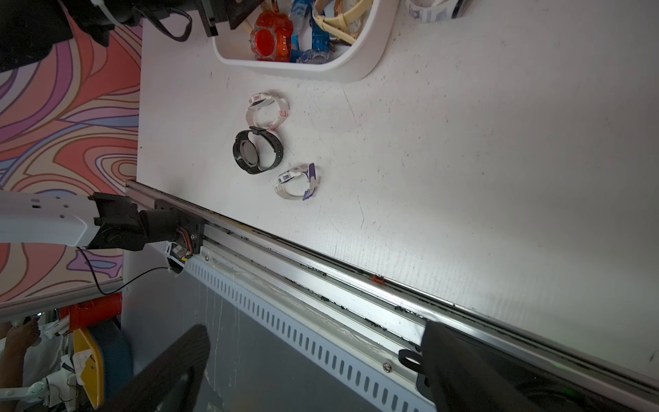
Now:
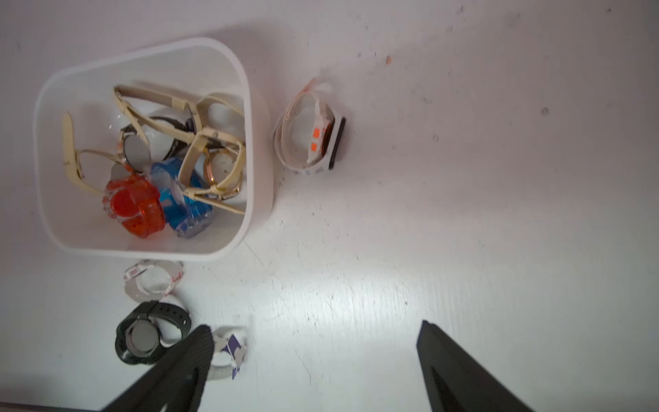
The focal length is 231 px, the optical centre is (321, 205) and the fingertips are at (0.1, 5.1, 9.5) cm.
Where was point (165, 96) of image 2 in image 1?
out of view
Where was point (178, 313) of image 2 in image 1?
[277, 142]
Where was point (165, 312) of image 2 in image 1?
[270, 136]
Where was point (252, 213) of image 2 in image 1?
[363, 39]
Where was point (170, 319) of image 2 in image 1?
[271, 142]
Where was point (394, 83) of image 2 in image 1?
out of view
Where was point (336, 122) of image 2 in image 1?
out of view
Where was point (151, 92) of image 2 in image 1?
out of view
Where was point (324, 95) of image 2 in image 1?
out of view
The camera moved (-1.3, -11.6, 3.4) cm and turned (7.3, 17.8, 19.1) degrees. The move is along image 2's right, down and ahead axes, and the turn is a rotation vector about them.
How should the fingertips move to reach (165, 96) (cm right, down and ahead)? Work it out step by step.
Match in image 1: out of view, so can't triangulate
Depth by eye ~ 23.5 cm
Right of the camera ~ -15.8 cm
Down from the camera ~ -10.3 cm
Offset = (right, down, depth) - fingertips = (-15.8, -10.3, 23.5) - (0.1, 5.1, 9.5) = (-15.9, -15.4, 14.0) cm
Would closing now pinch that exact spot? no
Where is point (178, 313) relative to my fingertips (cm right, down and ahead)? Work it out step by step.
Match in image 1: (277, 142)
Lens distortion: small, but non-square pixels can throw off triangulation
Depth by eye ~ 26.1 cm
Right of the camera ~ -16.1 cm
Down from the camera ~ 11.4 cm
Offset = (right, down, depth) - fingertips = (-16.1, 11.4, 26.1) - (0.1, 5.1, 9.5) = (-16.2, 6.3, 16.6) cm
Would closing now pinch that exact spot? no
